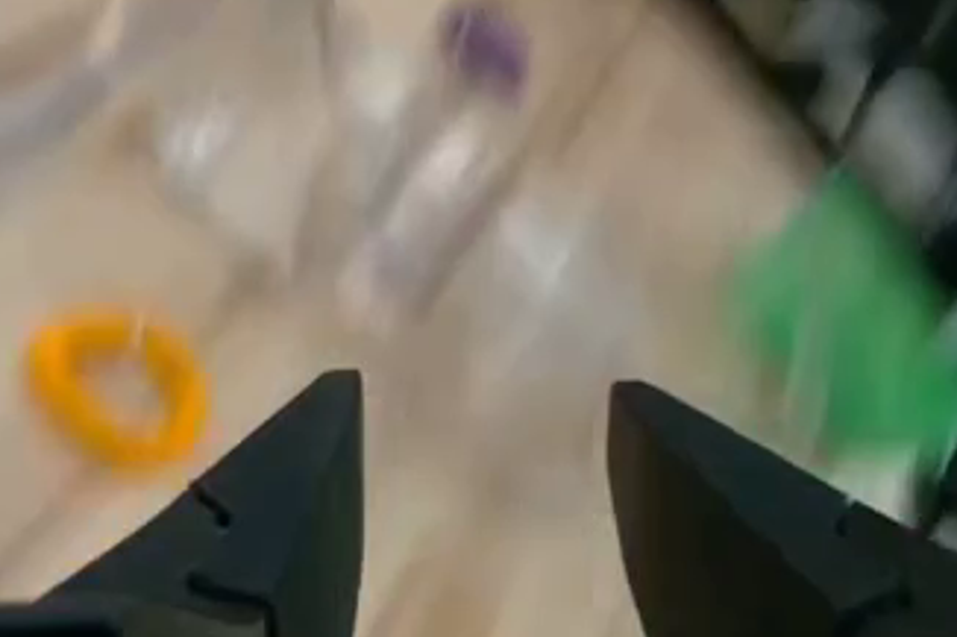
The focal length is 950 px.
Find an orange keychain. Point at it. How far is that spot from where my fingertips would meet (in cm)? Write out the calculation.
Where the fingertips would meet: pixel (501, 420), depth ≈ 11.0 cm
Orange keychain: pixel (83, 336), depth ≈ 25.4 cm
Ahead = object depth − fingertip depth = 25.4 − 11.0 = 14.4 cm
Right of the fingertips ≈ -9.8 cm
Down from the fingertips ≈ 0.3 cm
Straight-line distance = √(ahead² + right² + down²) = √(14.4² + (-9.8)² + 0.3²) = 17.4 cm
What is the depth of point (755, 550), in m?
0.072
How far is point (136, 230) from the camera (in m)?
0.275
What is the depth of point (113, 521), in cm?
23.9
